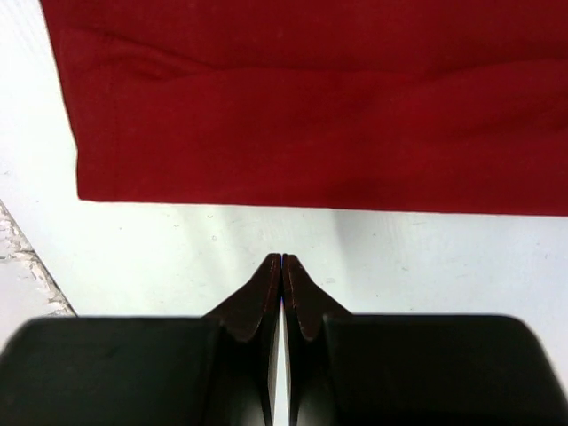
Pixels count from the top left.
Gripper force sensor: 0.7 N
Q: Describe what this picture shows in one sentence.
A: A dark red piece of fabric lies on a white surface, with the dark jaws of a gripper reaching in from the bottom edge.
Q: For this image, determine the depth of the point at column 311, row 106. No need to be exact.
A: 0.19m
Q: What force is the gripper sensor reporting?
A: 0.7 N
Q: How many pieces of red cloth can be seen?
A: One
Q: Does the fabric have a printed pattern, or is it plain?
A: Plain, with a few soft creases
